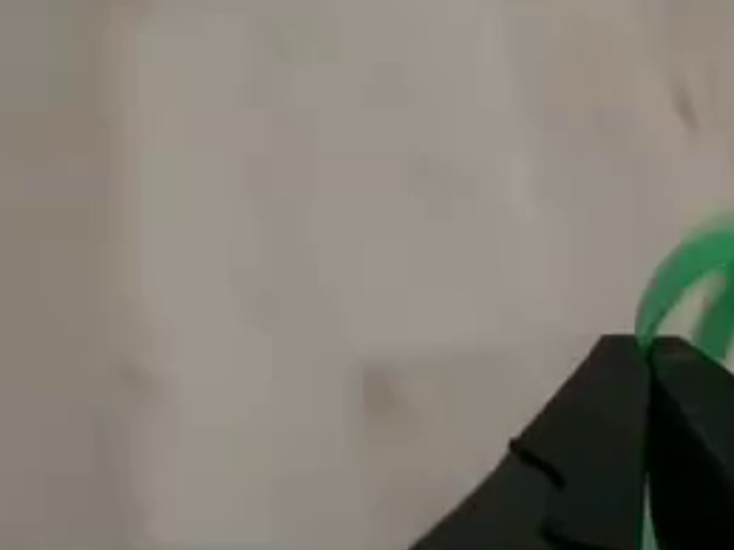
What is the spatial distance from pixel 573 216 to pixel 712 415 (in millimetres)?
115

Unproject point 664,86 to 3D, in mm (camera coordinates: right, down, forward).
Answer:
(66, -42, 195)

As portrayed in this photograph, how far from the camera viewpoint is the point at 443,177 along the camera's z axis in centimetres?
19.8

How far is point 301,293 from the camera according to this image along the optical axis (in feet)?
0.645

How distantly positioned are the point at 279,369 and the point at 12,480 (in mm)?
54

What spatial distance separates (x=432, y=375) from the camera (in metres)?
0.187

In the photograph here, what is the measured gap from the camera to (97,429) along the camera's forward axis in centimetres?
19.6

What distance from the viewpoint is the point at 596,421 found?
0.079 metres

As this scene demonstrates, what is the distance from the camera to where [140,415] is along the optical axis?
0.195 m

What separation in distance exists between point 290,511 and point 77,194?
0.269 ft

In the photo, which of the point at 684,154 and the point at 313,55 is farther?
the point at 313,55

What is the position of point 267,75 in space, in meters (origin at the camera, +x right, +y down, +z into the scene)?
(-0.021, -0.045, 0.212)

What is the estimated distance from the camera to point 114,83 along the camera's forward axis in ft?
0.711

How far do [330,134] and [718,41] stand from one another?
0.090 m

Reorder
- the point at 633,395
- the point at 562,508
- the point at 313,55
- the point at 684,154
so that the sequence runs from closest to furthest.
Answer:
the point at 562,508 → the point at 633,395 → the point at 684,154 → the point at 313,55

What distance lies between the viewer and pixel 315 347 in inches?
7.59
